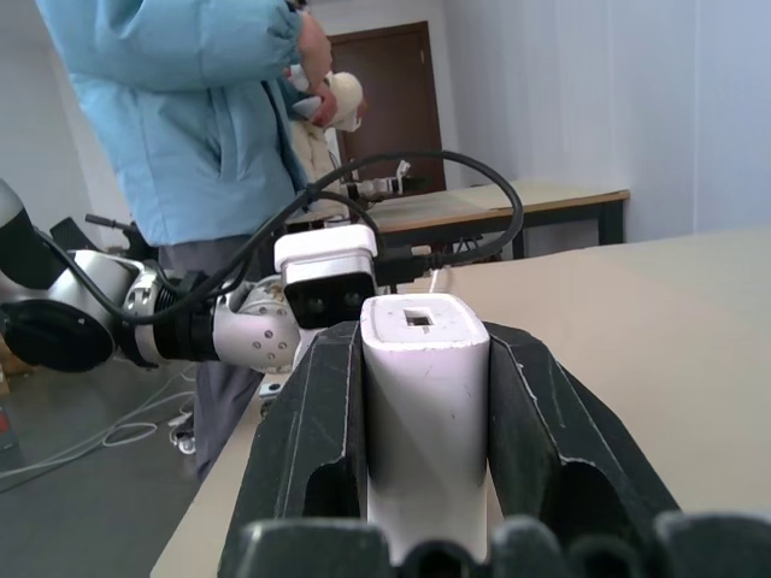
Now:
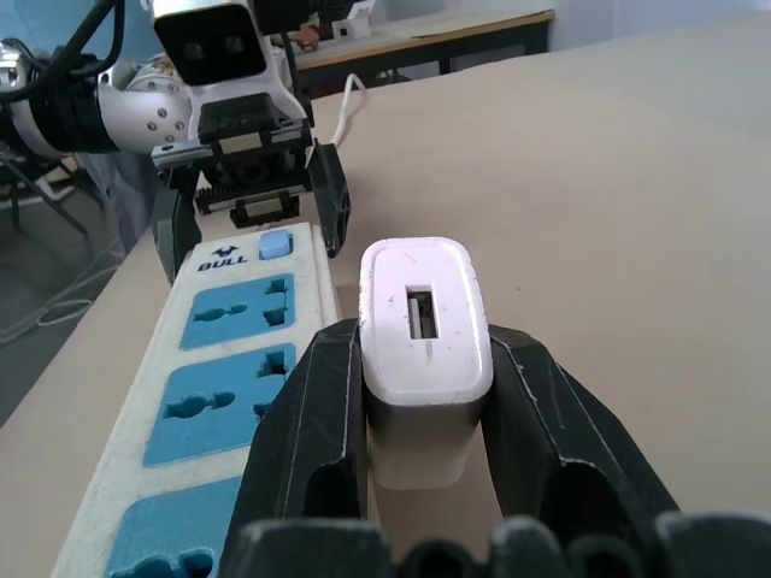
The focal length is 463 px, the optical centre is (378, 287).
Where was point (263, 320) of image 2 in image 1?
out of view
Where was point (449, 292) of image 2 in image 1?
moved
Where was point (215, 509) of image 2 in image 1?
out of view
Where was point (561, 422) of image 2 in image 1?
on the gripper
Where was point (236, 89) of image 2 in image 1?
hidden
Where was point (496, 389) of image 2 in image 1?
on the gripper
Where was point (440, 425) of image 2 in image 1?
on the gripper
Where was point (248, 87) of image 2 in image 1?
hidden
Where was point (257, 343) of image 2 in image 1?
out of view
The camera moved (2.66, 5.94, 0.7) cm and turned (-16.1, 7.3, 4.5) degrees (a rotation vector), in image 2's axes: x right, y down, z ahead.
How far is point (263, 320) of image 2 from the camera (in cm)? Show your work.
Same point in image 1: out of view, so can't triangulate
Depth by eye ≈ 13.1 cm
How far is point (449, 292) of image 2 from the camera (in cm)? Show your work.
Same point in image 1: it moved, so can't triangulate
Depth by eye ≈ 9.1 cm
